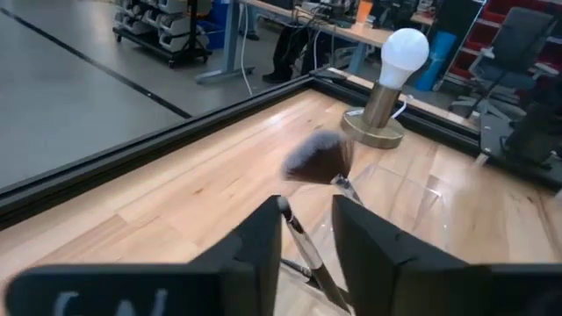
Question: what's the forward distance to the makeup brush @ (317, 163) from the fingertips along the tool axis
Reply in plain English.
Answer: The approach-axis offset between the TCP and the makeup brush @ (317, 163) is 4.0cm.

